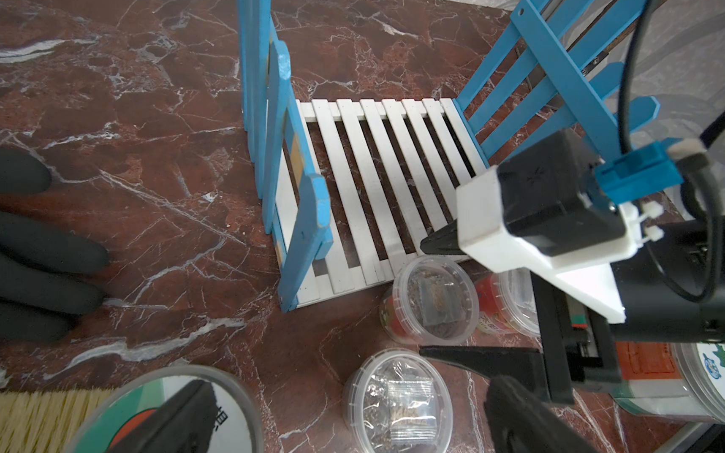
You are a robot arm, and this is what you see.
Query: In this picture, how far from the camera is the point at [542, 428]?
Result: Approx. 2.8 inches
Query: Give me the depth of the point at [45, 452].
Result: Approx. 6.2 inches
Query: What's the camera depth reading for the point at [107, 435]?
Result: Approx. 4.6 inches
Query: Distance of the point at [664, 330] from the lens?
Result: Approx. 5.6 inches
